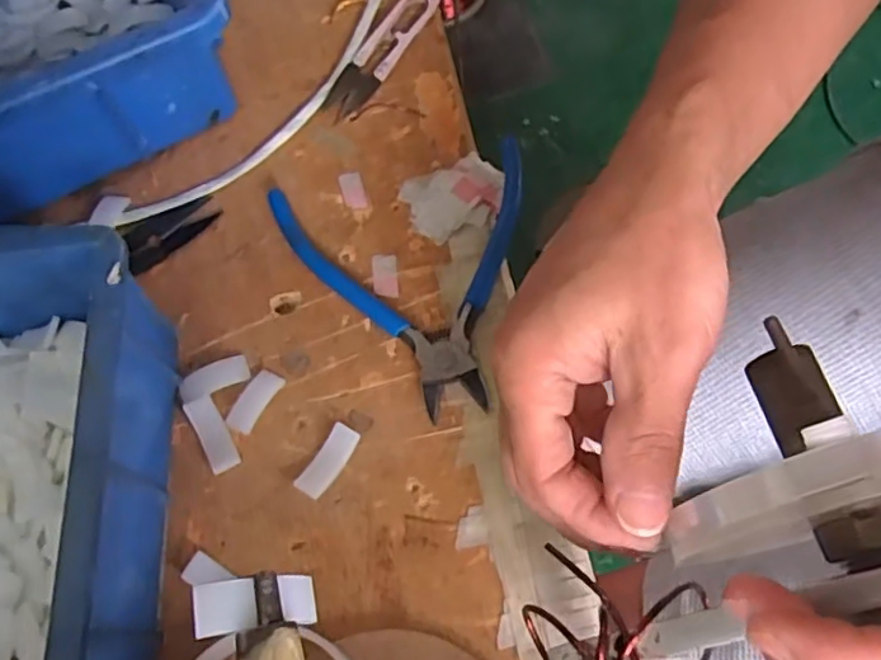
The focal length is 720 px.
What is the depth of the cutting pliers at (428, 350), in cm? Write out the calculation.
Edges: (270, 188), (486, 410)
Actual span across the line of sight ≈ 14.6 cm
Apparent span = √((486 − 270)² + (410 − 188)²) = 310 px
Depth = focal length × actual span / apparent span = 720 × 14.6 / 310 = 33.9 cm
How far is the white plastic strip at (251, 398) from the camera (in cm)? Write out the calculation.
Edges: (274, 373), (232, 430)
Actual span across the line of sight ≈ 3.2 cm
Apparent span = √((274 − 232)² + (430 − 373)²) = 71 px
Depth = focal length × actual span / apparent span = 720 × 3.2 / 71 = 32.5 cm
